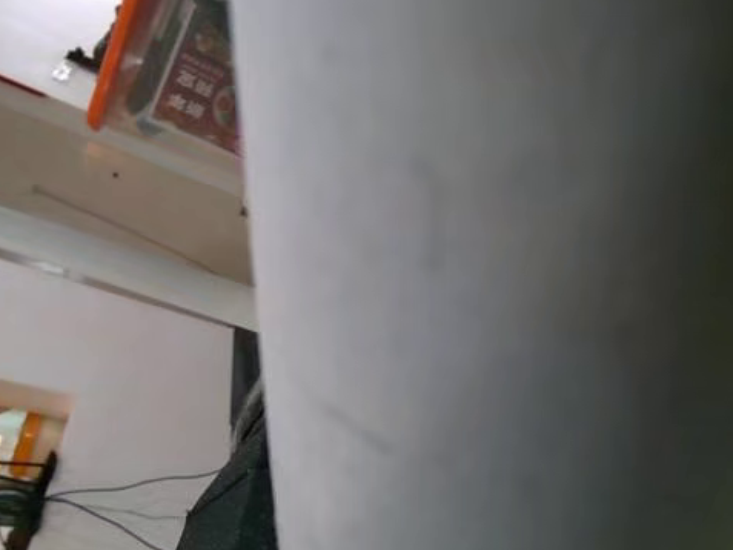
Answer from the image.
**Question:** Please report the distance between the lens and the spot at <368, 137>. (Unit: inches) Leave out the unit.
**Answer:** 1.8

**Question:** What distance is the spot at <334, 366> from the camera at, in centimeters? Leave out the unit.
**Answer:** 5.4

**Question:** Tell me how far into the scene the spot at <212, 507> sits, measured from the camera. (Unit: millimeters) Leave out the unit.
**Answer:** 73

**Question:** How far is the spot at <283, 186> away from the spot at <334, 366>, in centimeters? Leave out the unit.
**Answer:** 1.6

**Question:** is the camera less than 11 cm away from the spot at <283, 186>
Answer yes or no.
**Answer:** yes

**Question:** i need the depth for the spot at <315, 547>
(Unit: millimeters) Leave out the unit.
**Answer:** 62

